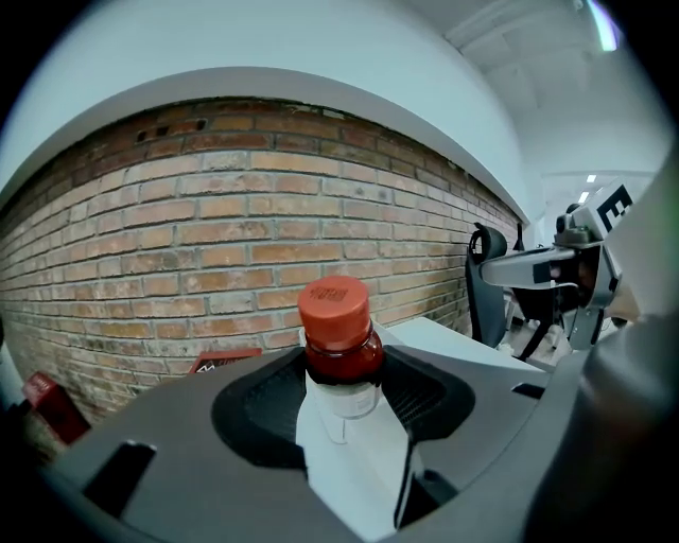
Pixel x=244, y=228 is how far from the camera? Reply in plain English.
The estimated depth of pixel x=244, y=228 from the camera is 327 millimetres.
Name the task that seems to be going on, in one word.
Grasping
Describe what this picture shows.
A gripper holds a small bottle with a red cap in front of a brick wall, with a robot arm and a dark chair off to the right.
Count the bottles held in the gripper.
Just one
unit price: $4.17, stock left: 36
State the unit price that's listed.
The unit price is $4.17.
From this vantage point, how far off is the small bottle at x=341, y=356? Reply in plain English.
Relative to the camera, the small bottle at x=341, y=356 sits at a depth of 68 millimetres.
